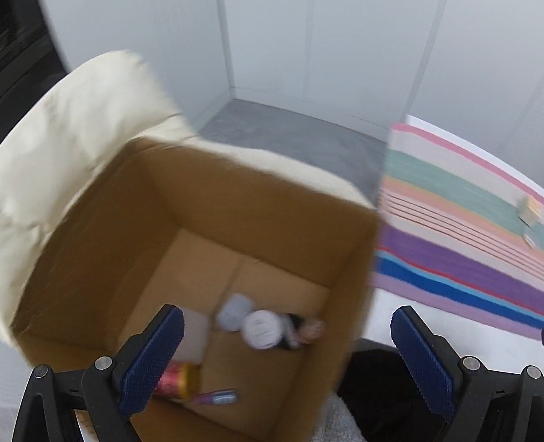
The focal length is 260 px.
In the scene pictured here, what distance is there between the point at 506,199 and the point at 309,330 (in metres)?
0.543

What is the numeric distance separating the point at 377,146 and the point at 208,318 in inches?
42.77

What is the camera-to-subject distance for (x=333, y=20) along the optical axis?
75.7 cm

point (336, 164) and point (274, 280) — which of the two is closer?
point (274, 280)

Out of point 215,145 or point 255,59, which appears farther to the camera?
point 255,59

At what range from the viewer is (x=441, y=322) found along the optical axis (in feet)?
1.004

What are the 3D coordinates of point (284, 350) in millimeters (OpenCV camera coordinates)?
(16, 183, 335)

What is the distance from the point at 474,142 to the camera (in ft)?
2.739

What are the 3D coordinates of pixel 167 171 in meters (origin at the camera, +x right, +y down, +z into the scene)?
(-0.128, -0.062, 0.296)

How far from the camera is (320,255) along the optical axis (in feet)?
0.997

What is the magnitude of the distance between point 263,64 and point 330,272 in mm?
1116

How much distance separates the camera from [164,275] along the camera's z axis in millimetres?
401

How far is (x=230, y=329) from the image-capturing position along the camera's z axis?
34.0 cm

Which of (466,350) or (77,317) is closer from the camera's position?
(77,317)

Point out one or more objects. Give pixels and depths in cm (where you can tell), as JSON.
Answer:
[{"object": "striped cloth", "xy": [470, 246], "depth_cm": 36.5}, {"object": "red can", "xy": [177, 381], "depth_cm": 25.0}, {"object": "open cardboard box", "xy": [343, 271]}, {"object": "cream padded chair", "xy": [57, 140]}, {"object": "white round jar", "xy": [263, 329], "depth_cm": 33.1}, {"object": "pale blue case", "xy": [232, 312], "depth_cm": 34.7}]

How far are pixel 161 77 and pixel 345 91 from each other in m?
0.771

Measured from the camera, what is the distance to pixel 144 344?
0.075 meters

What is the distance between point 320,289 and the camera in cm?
38.2
